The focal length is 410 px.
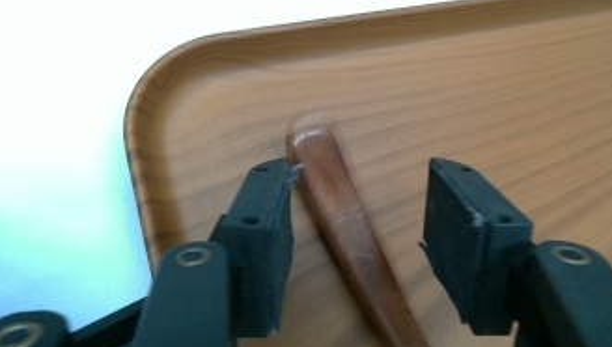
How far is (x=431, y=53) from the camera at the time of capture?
0.16 m

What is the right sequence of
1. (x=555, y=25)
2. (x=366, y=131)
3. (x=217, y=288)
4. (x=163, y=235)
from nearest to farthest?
(x=217, y=288) → (x=163, y=235) → (x=366, y=131) → (x=555, y=25)

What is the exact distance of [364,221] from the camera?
11.9 cm

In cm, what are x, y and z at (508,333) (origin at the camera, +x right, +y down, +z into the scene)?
(4.2, 3.3, 7.9)

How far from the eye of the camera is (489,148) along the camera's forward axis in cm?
14.3

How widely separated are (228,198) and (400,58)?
0.09m

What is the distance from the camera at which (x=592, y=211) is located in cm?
13.7

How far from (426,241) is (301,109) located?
6.0cm

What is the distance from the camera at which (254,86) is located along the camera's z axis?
5.54 inches

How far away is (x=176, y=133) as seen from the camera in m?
0.13

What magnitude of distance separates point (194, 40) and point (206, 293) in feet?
0.31

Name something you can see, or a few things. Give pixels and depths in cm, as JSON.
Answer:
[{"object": "handle", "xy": [349, 228], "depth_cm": 11.7}]

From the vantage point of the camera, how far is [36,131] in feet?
0.42

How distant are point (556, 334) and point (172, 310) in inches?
2.27

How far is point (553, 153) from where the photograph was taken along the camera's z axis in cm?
14.5

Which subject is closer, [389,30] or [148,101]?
[148,101]

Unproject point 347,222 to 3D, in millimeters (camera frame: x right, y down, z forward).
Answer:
(12, 14, 117)

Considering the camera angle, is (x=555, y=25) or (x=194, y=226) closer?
(x=194, y=226)
